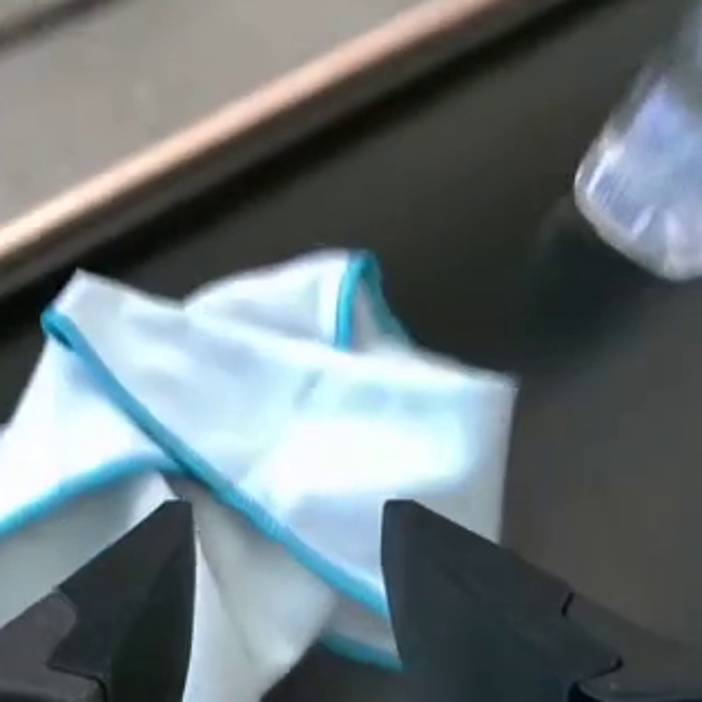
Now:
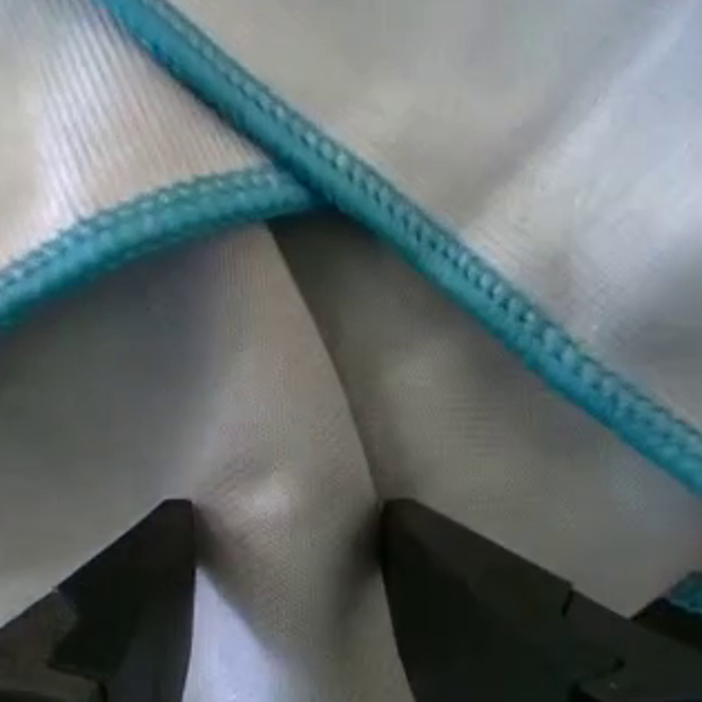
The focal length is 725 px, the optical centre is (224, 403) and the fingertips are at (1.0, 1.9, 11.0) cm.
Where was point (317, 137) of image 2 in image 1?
[184, 445]
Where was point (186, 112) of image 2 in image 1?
[135, 430]
